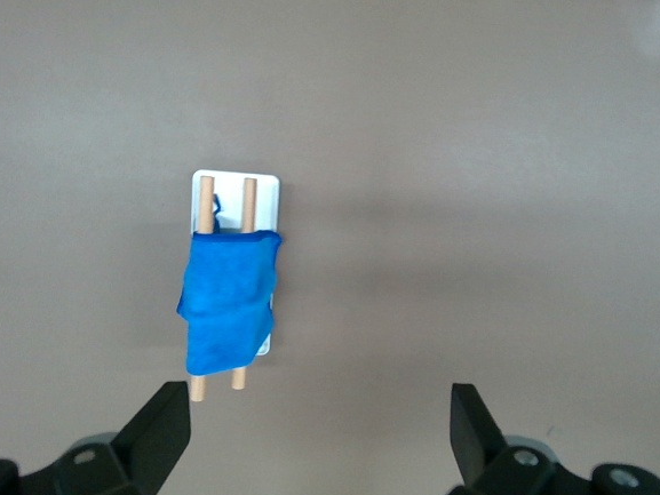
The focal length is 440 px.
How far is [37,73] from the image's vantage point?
53.3cm

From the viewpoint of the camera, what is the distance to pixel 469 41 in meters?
0.579

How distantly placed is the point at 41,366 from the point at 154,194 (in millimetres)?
270

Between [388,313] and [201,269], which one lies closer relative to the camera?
[201,269]

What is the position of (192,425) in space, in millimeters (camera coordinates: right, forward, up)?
(-191, 624, -248)

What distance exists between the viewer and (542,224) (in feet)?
2.073

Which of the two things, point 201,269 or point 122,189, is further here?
point 122,189

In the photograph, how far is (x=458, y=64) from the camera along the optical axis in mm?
582

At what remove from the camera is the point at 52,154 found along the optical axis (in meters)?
0.549

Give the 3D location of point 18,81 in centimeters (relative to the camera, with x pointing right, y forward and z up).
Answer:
(-36.7, 53.2, 19.6)

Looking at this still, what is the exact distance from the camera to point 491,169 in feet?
2.002

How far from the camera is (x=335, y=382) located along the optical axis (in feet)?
2.087

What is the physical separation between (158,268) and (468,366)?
46.1cm

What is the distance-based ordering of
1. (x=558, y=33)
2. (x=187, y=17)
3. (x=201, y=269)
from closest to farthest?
(x=201, y=269) < (x=187, y=17) < (x=558, y=33)

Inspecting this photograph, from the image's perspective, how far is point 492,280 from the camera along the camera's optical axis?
2.089 feet

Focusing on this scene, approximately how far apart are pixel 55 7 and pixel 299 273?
0.429 m

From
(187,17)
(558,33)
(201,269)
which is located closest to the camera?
(201,269)

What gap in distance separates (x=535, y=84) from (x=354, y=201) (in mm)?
302

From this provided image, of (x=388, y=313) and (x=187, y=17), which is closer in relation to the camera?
(x=187, y=17)

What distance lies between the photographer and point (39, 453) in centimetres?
60.6

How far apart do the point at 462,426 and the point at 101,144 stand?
56.0 cm

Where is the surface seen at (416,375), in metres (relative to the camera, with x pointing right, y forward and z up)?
(0.128, 0.648, -0.188)

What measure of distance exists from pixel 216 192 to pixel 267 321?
17.7 centimetres
